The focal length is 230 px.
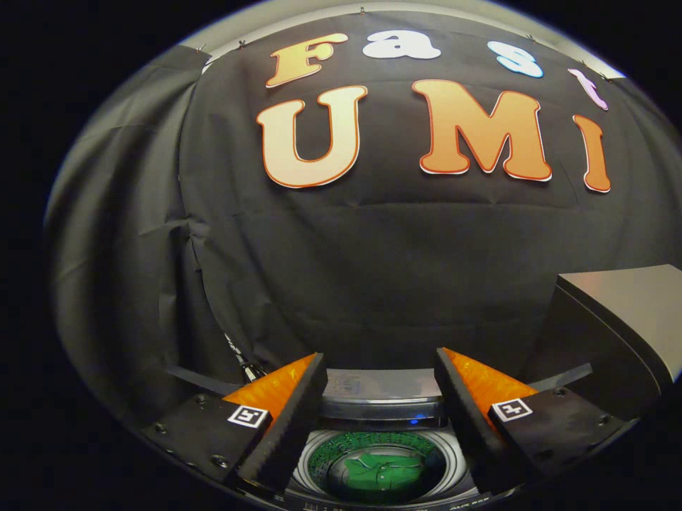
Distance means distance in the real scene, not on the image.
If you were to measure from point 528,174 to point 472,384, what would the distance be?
0.587 meters

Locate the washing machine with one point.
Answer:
[380,419]

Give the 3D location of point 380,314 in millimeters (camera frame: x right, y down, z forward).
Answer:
(106, 189, 610)

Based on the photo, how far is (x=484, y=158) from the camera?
41.3 centimetres

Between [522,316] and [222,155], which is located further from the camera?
[222,155]

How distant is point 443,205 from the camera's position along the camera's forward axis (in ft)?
1.585

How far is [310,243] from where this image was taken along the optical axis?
0.610 m

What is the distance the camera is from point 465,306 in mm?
532

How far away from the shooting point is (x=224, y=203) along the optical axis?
0.649m

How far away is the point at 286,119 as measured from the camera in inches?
20.30

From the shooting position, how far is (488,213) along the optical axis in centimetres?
45.6

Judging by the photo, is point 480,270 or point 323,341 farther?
point 323,341

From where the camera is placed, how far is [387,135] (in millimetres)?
465

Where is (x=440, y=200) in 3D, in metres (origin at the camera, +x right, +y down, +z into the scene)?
(0.226, -0.149, 0.482)

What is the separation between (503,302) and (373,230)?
1.393 ft

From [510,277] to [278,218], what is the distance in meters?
0.660

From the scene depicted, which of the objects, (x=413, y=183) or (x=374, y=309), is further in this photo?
(x=374, y=309)

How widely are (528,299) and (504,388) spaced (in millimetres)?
599
